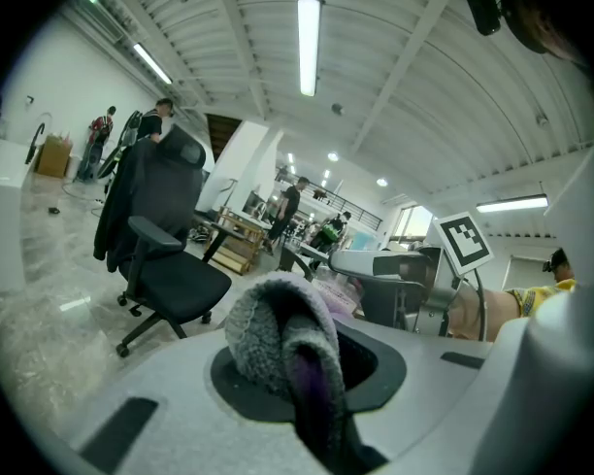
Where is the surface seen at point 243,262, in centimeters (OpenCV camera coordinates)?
(-80.5, 37.5, 210.9)

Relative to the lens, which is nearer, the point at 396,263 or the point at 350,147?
the point at 396,263

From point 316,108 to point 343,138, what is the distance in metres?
0.751

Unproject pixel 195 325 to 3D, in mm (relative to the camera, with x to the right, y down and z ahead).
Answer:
(-756, 649, 867)

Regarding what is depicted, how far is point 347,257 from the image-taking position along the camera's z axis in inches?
6.19

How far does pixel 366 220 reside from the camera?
5.363 m

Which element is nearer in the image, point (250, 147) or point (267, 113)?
point (267, 113)

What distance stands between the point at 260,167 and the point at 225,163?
3.079 feet

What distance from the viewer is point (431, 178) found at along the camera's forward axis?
80.72 inches

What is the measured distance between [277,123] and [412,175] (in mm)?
2866

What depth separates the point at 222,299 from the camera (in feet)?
4.304

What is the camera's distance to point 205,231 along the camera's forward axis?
2.445m

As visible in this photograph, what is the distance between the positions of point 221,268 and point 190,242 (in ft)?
2.681

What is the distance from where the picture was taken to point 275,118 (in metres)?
2.539

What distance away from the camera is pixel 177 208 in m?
0.718

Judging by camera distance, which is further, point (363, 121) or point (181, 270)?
point (363, 121)

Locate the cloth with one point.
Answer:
(277, 327)

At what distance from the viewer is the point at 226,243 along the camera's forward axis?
246.9 centimetres
